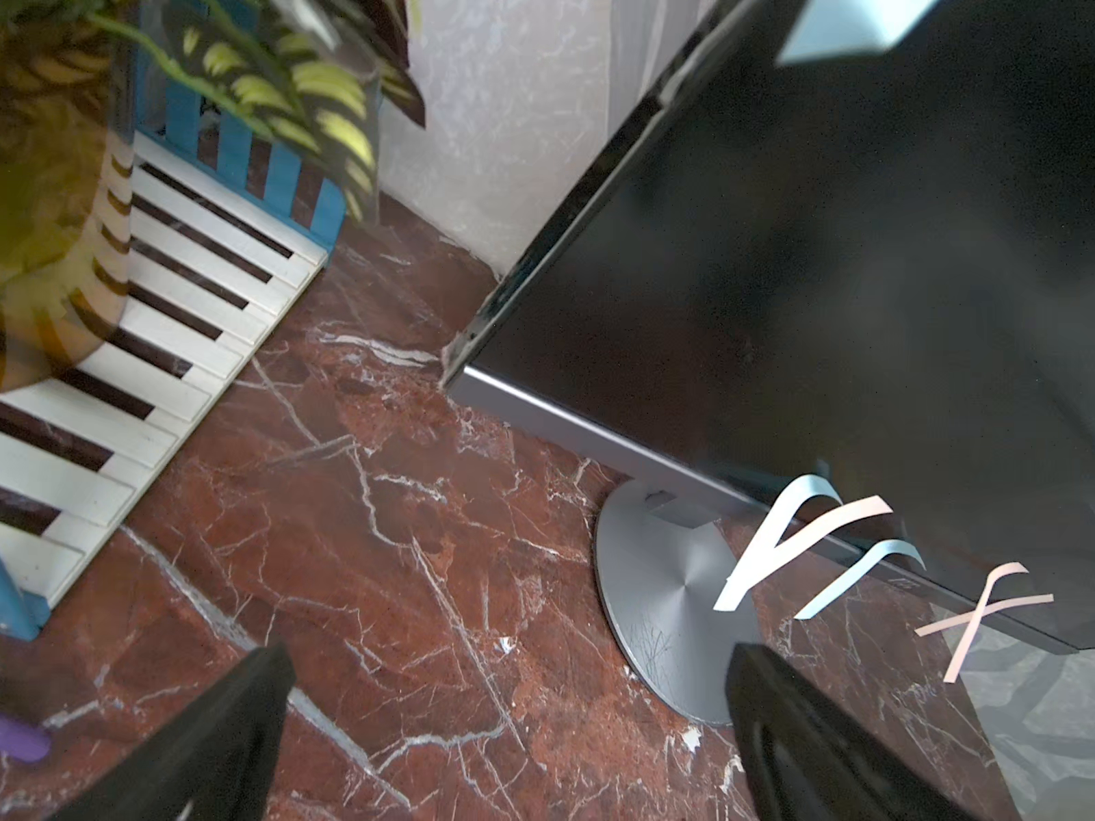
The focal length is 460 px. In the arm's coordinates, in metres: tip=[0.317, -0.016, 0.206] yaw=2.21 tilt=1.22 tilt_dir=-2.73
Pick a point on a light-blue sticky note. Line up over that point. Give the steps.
Light-blue sticky note: pixel (841, 27)
Where the gripper would land: (293, 752)
Error right in the image ≈ 0.003 m
Error up in the image ≈ 0.075 m
Image right, in the arm's axes = (cos(yaw), sin(yaw)) = (cos(2.21), sin(2.21)) = (-0.597, 0.803)
Image up, in the arm's axes = (-sin(yaw), cos(yaw)) = (-0.803, -0.597)
Move = error right × image right + error up × image up = 0.003 × (-0.597, 0.803) + 0.075 × (-0.803, -0.597) = (-0.062, -0.042) m
New position = tip + move = (0.317, -0.016) + (-0.062, -0.042) = (0.255, -0.058) m
Length of the move = √((-0.062)² + (-0.042)²) = 0.075 m
Lined up to begin with (within 0.02 m)? 0.075 ≥ 0.02, so no
